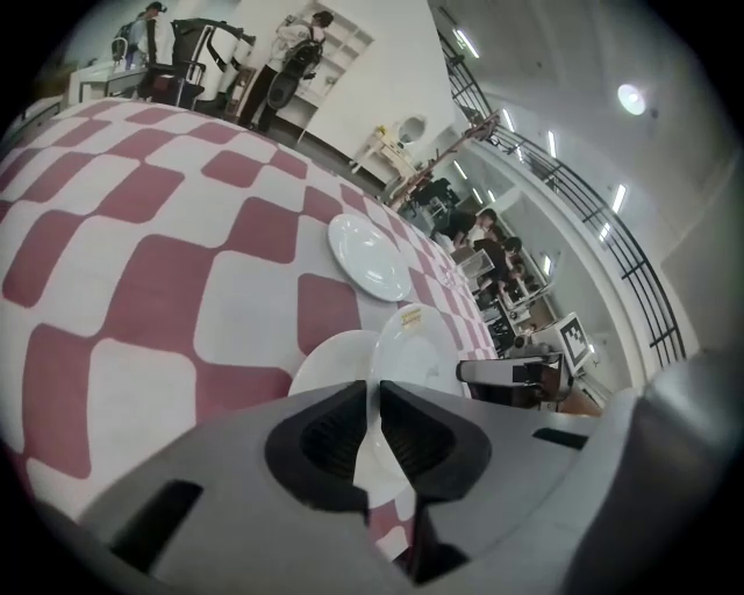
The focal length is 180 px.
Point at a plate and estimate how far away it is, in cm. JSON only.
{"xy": [365, 252], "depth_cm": 25.8}
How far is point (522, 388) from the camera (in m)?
0.149
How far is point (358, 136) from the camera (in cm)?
247.6
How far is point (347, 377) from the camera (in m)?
0.139
